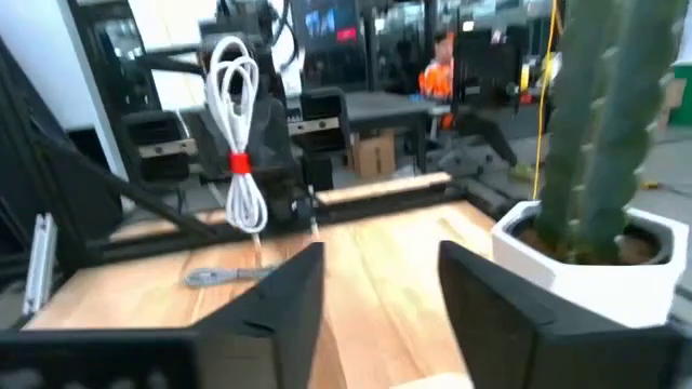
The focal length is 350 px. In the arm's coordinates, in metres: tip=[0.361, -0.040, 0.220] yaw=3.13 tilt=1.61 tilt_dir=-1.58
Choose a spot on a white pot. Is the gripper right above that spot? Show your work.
White pot: pixel (623, 292)
Going straight down, the gripper lands: below the image
Error right in the image ~ 0.174 m
Error up in the image ~ 0.117 m
Image right, in the arm's axes = (cos(yaw), sin(yaw)) = (cos(3.13), sin(3.13)) = (-1.000, 0.012)
Image up, in the arm's axes = (-sin(yaw), cos(yaw)) = (-0.012, -1.000)
Move = error right * image right + error up * image up = 0.174 * (-1.000, 0.012) + 0.117 * (-0.012, -1.000) = (-0.175, -0.115) m
New position = tip + move = (0.361, -0.040) + (-0.175, -0.115) = (0.186, -0.155) m
Distance to move = sqrt((-0.175)**2 + (-0.115)**2) = 0.209 m
Lined up (within 0.02 m)? 0.209 >= 0.02, so no
